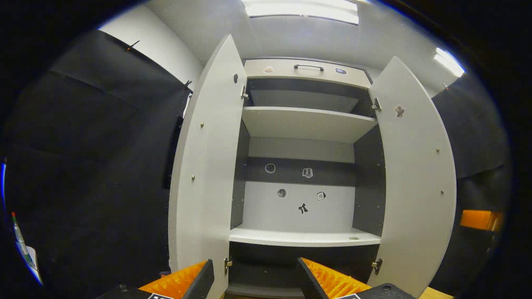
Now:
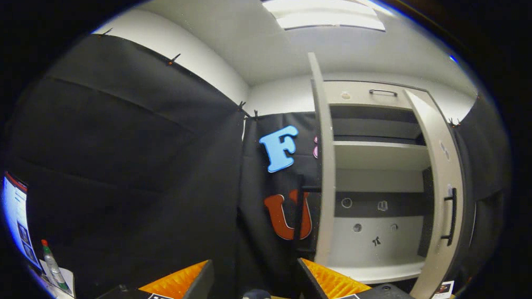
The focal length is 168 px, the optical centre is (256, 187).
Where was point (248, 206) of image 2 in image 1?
hidden
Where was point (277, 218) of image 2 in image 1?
hidden
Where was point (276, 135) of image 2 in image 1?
hidden
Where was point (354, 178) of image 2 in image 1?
[279, 146]
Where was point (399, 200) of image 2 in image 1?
[325, 169]
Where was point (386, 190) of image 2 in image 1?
[311, 158]
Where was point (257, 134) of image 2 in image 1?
hidden
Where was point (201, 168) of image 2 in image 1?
[140, 140]
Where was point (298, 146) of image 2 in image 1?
hidden
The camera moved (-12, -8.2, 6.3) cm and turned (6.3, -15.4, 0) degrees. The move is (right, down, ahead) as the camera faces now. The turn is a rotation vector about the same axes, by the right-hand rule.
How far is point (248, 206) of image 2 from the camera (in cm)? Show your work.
Match in image 1: hidden, so can't triangulate
Depth ≈ 101.1 cm
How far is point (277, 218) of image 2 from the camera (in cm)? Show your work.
Match in image 1: hidden, so can't triangulate
Depth ≈ 98.9 cm
